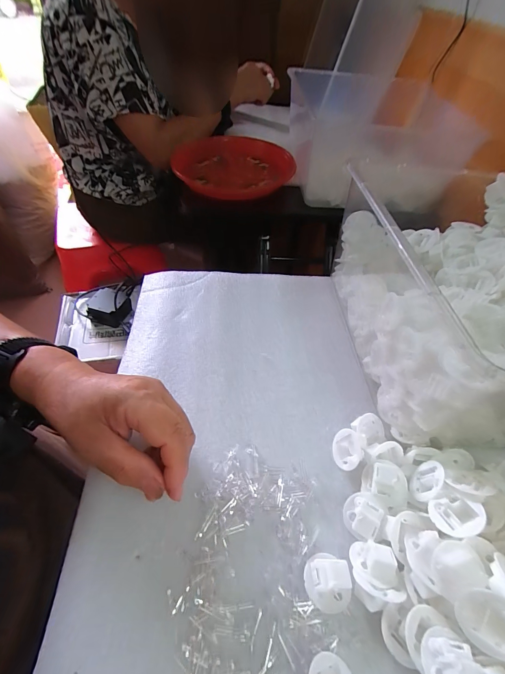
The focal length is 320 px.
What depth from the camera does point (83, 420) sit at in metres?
0.21

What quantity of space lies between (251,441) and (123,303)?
57.8 centimetres

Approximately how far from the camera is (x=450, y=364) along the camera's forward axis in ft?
0.69

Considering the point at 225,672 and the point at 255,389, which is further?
the point at 255,389

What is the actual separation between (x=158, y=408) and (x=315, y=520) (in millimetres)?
150

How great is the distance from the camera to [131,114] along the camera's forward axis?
0.63 meters

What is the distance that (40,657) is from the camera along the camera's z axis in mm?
186

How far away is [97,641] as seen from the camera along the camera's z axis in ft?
0.63

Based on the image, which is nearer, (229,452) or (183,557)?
(183,557)

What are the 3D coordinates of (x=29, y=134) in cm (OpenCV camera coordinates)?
(-87.0, -78.9, 123.7)

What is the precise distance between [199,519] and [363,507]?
124mm

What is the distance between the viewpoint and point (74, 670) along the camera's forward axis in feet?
0.60

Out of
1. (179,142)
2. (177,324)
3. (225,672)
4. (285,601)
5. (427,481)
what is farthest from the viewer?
(179,142)

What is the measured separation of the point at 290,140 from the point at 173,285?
61.6 cm

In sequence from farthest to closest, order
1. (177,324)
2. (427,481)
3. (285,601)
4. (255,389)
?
(177,324) > (255,389) > (427,481) > (285,601)

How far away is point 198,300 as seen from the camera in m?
0.39

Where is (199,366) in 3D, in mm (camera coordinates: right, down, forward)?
(-55, 30, 328)

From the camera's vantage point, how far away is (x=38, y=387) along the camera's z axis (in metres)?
0.23

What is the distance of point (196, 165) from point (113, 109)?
18.7 centimetres

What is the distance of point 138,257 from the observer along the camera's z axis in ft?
2.88

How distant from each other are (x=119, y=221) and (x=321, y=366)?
722 mm

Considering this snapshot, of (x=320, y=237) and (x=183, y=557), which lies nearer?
(x=183, y=557)

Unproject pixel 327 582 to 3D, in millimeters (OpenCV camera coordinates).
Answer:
(50, 162, 210)
